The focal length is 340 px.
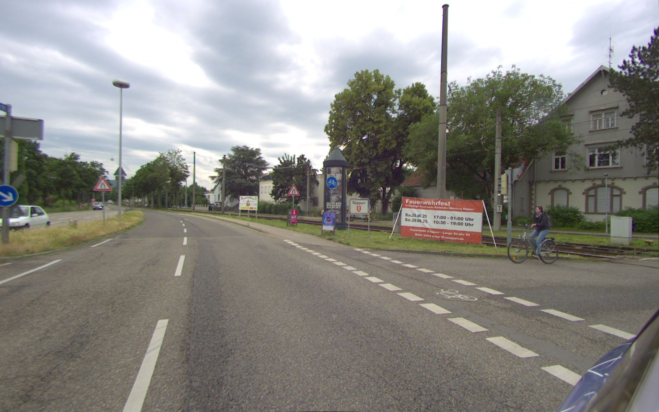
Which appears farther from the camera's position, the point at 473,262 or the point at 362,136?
the point at 362,136

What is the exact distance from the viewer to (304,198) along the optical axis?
217 feet

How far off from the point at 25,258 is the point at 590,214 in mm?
41749

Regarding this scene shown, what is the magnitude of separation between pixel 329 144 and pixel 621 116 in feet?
116

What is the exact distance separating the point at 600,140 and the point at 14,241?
42.6m

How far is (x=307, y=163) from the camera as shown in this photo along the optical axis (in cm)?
6780

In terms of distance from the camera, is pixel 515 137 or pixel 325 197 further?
pixel 515 137

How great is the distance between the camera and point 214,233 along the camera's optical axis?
17.8 meters

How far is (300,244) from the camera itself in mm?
13118

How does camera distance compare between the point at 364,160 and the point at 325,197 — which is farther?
the point at 364,160

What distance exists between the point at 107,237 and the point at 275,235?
7.33 m

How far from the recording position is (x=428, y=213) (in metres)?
15.1

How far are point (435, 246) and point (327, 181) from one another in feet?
20.6

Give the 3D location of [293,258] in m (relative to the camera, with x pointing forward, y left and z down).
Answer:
(9.66, 0.88, 1.54)

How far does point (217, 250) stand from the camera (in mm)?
11367

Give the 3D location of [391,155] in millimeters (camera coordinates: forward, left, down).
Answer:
(55565, -10852, -7330)

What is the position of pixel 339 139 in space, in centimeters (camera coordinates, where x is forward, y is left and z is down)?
(5217, -225, -924)

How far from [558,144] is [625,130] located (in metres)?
5.46

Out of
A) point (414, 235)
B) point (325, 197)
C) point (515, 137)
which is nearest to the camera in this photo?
point (414, 235)

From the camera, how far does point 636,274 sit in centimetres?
833

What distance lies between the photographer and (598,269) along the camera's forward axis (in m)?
9.06

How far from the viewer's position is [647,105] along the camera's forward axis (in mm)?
24644

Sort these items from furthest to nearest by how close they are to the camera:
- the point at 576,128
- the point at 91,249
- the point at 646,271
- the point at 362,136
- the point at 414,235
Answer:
the point at 362,136
the point at 576,128
the point at 414,235
the point at 91,249
the point at 646,271
